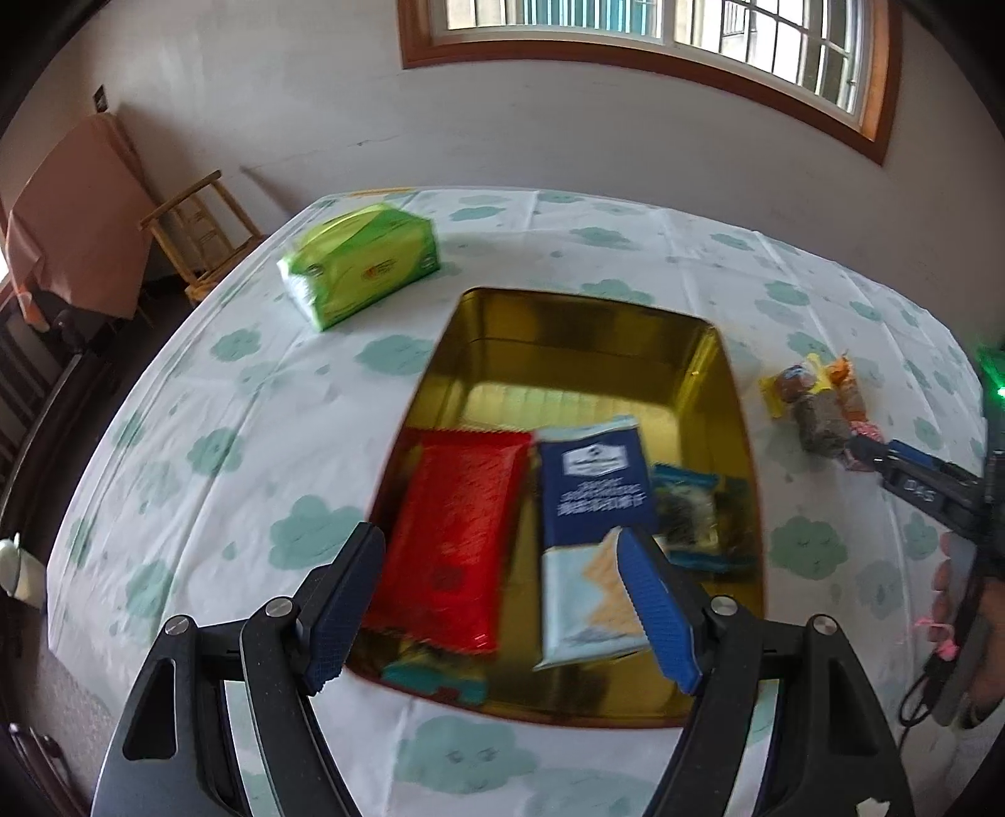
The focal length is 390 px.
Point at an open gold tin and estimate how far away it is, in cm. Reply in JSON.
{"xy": [710, 352], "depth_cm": 23.0}
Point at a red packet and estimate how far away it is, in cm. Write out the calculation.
Position in the image: (462, 535)
Edge pixels: (393, 525), (510, 546)
Span in the image = sqrt((510 - 393)^2 + (546 - 525)^2) = 119 px
Physical span: about 5.4 cm
Depth = focal length * physical span / span in the image = 390 * 5.4 / 119 = 17.7 cm
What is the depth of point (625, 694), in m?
0.146
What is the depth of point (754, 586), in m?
0.134
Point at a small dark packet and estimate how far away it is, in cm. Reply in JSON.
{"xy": [691, 516], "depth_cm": 17.9}
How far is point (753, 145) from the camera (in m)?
0.715
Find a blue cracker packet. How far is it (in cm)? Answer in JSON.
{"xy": [591, 491], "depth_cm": 17.2}
